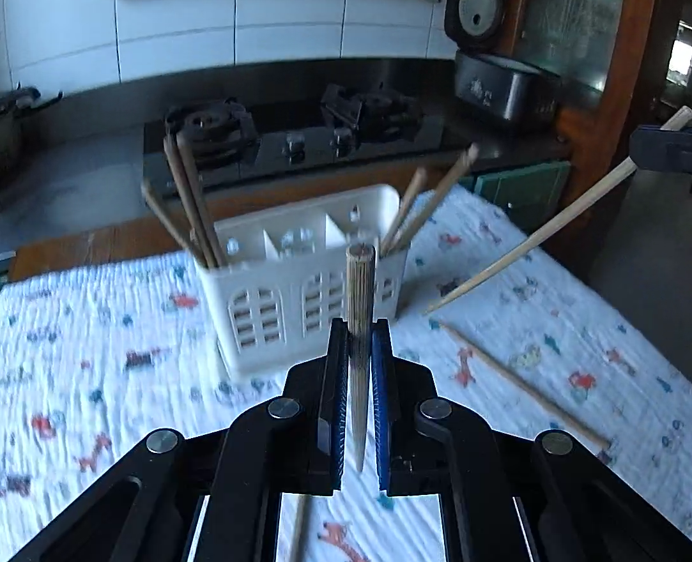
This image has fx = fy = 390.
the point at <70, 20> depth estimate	64.5 centimetres
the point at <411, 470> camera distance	7.3 centimetres
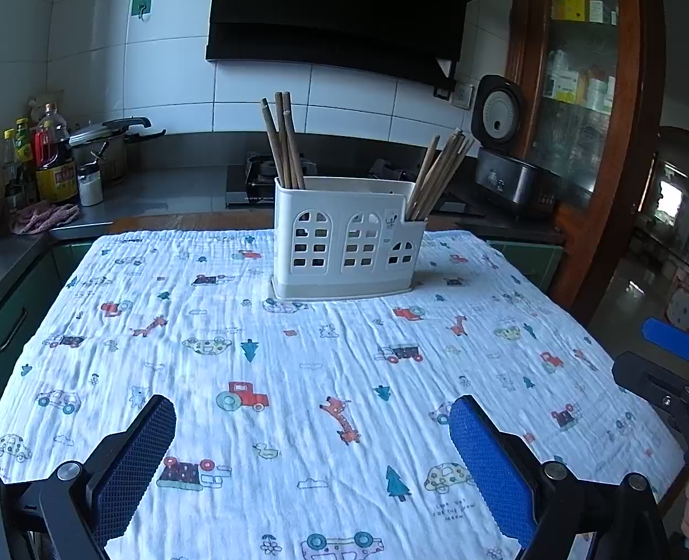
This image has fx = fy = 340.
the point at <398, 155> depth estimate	127.3 centimetres
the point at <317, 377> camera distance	31.5 centimetres
